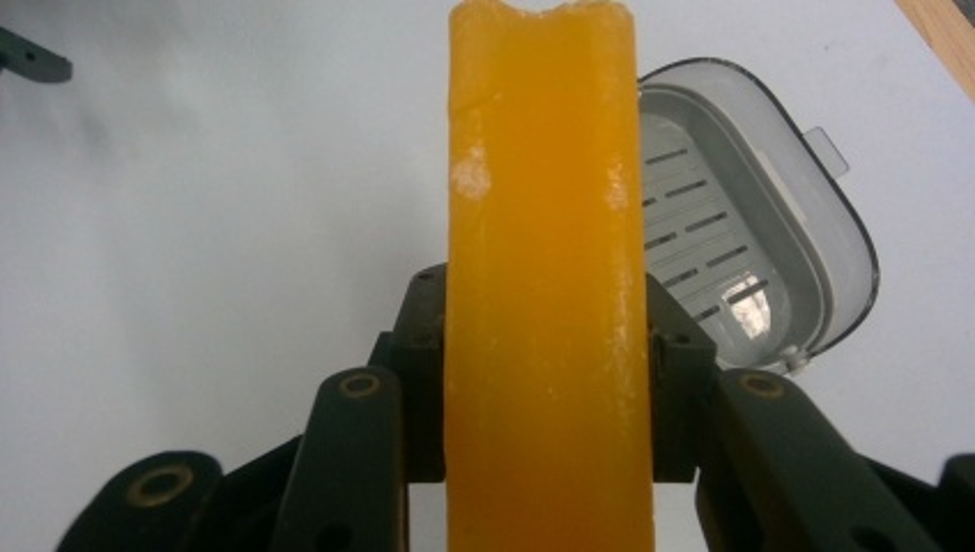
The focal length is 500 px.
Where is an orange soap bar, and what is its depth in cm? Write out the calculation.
Position in the image: (546, 385)
Edge pixels: (449, 276), (642, 276)
Size in pixels = 642 - 449 = 193 px
Actual size ≈ 2.9 cm
Distance from the camera = focal length · actual size / size in pixels = 500 · 2.9 / 193 = 7.5 cm
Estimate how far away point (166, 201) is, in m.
0.229
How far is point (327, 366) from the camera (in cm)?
21.4
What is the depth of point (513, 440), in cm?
7.1
